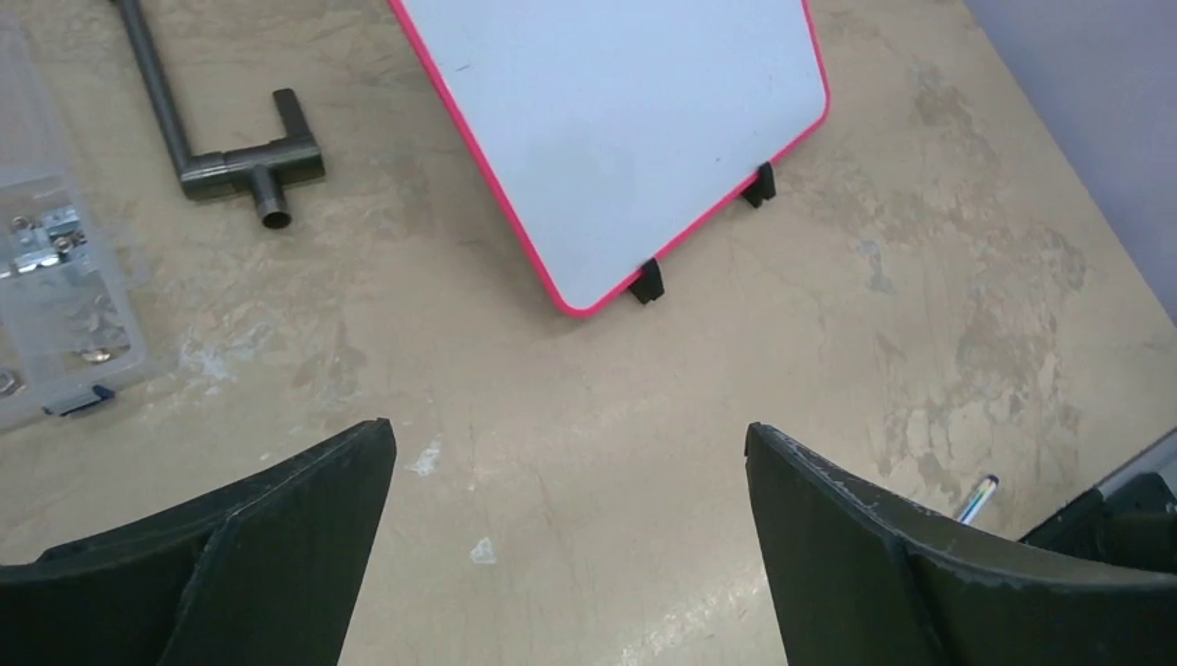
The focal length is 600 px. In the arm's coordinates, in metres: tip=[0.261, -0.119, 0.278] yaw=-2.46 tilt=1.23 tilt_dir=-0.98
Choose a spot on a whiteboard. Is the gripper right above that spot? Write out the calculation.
Whiteboard: pixel (626, 103)
Where the gripper would land: (479, 519)
Gap right in the image ≈ 0.075 m
Gap up in the image ≈ 0.275 m
Image right, in the arm's axes = (cos(yaw), sin(yaw)) = (cos(-2.46), sin(-2.46)) = (-0.777, -0.630)
Image up, in the arm's axes = (-sin(yaw), cos(yaw)) = (0.630, -0.777)
Move = gap right × image right + gap up × image up = 0.075 × (-0.777, -0.630) + 0.275 × (0.630, -0.777) = (0.115, -0.261) m
New position = tip + move = (0.261, -0.119) + (0.115, -0.261) = (0.376, -0.380) m
Distance to move = √(0.115² + (-0.261)²) = 0.285 m
Lined up (within 0.02 m)? 0.285 ≥ 0.02, so no
